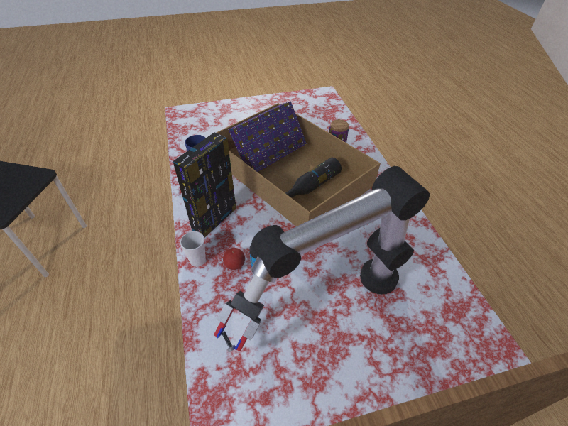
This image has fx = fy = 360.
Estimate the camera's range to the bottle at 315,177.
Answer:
About 142.0cm
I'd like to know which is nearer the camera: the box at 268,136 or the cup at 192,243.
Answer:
The cup
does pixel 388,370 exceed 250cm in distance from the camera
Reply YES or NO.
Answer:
NO
